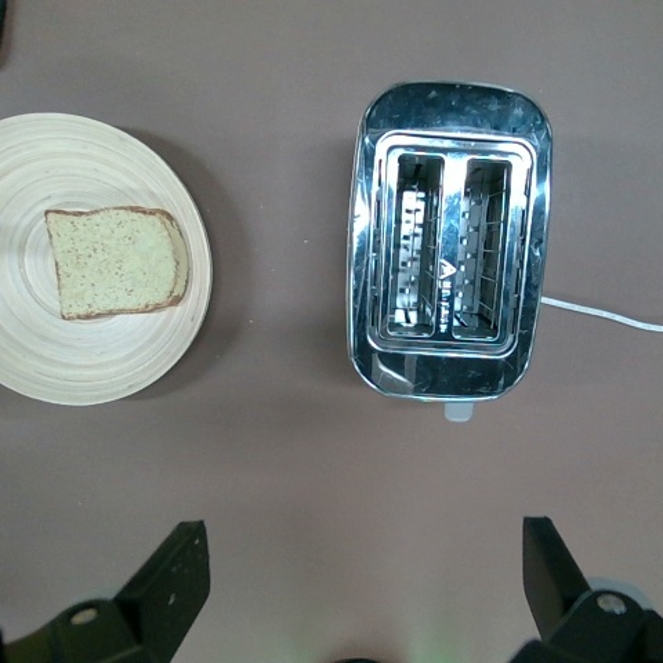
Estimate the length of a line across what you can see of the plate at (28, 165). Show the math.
Real span: about 29.7 cm
Edge pixels: (83, 118), (83, 404)
Span in pixels = 404 - 118 = 286 px
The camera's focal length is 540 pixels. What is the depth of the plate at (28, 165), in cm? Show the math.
Distance = focal length * real span / span in pixels = 540 * 29.7 / 286 = 56.1 cm
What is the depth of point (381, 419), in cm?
62.3
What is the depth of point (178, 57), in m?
0.56
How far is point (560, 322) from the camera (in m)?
0.61
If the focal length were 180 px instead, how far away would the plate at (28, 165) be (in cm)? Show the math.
Distance = focal length * real span / span in pixels = 180 * 29.7 / 286 = 18.7 cm
